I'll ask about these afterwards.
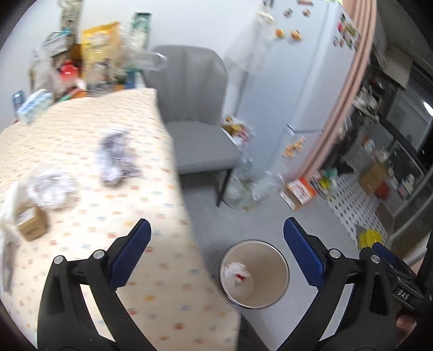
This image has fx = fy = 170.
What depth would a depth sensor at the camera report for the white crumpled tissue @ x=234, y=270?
Somewhere near 63.0 centimetres.
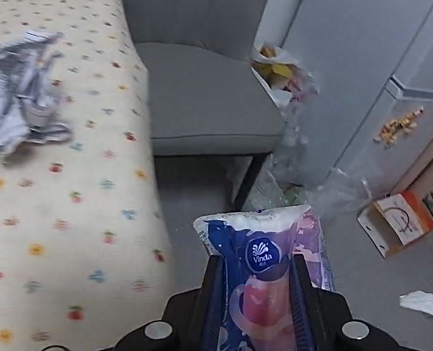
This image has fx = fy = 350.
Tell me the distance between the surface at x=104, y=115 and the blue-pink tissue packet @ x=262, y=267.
That's roughly 16.4 centimetres.
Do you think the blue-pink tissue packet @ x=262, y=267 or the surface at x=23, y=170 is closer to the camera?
The nearer one is the blue-pink tissue packet @ x=262, y=267.
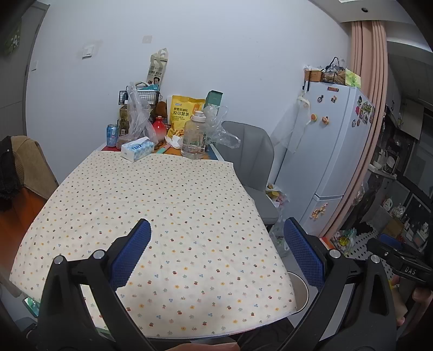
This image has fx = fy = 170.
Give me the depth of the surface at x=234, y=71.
It's 105.6 centimetres away.
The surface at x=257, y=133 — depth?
It's 124.3 centimetres away.
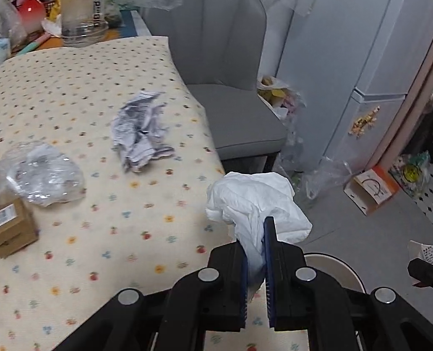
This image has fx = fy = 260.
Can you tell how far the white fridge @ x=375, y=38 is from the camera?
Roughly 70.0 centimetres from the viewpoint.
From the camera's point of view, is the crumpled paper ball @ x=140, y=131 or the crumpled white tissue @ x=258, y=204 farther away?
The crumpled paper ball, I'd say.
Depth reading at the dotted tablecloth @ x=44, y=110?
About 30.2 centimetres from the camera.
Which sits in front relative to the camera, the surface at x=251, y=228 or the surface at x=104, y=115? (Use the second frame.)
The surface at x=251, y=228, by the look of it.
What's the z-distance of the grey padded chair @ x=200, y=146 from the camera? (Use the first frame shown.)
Looks like 80.8 centimetres.
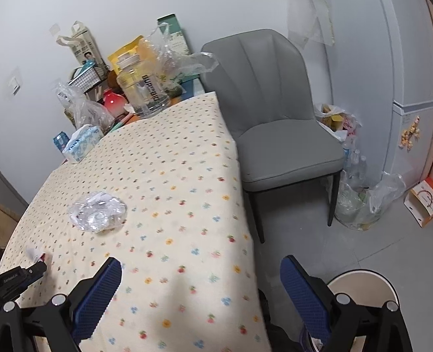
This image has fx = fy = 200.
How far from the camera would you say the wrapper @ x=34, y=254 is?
Estimated at 26.3 centimetres.
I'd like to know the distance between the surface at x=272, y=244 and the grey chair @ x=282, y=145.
My estimate is 48.1 centimetres.
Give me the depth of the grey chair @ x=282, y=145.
Roughly 77.8 centimetres from the viewpoint.
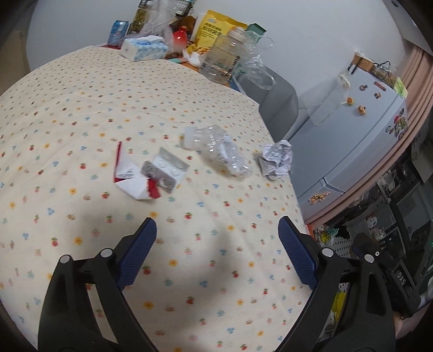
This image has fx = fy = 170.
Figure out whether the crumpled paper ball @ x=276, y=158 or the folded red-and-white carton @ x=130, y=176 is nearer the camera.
I'd say the folded red-and-white carton.
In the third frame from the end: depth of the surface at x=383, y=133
114.0 centimetres, roughly.
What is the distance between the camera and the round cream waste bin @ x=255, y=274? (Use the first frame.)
Depth: 61.7 centimetres.
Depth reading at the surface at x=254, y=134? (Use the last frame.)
I'd estimate 38.6 centimetres.
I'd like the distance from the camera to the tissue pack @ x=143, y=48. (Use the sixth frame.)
34.7 centimetres, roughly.
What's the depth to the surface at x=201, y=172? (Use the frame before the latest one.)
I'd say 27.7 centimetres.
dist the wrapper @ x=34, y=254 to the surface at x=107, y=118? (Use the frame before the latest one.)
Around 56.5 centimetres.
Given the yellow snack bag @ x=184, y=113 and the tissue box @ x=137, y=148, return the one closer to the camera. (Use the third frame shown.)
The tissue box is in front.
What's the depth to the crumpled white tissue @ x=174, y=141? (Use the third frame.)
I'd estimate 91.2 centimetres.
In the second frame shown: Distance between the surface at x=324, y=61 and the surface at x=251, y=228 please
I'd say 107.3 centimetres.
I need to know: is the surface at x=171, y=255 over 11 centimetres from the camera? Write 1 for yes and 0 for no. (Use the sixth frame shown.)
1
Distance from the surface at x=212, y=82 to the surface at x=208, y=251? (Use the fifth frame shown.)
Close to 81.0 centimetres.
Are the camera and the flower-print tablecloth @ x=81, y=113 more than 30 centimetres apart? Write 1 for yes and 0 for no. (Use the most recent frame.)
0
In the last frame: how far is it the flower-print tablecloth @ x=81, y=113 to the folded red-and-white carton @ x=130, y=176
Around 13.8 centimetres.
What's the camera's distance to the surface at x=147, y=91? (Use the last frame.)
The depth is 28.5 centimetres.
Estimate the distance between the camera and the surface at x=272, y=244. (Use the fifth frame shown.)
It's about 92.9 centimetres away.
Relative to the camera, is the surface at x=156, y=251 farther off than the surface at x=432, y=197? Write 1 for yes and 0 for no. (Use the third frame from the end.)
0
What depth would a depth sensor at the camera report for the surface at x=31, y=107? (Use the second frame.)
17.0 centimetres or so.
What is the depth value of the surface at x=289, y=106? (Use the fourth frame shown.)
It's about 116.4 centimetres away.
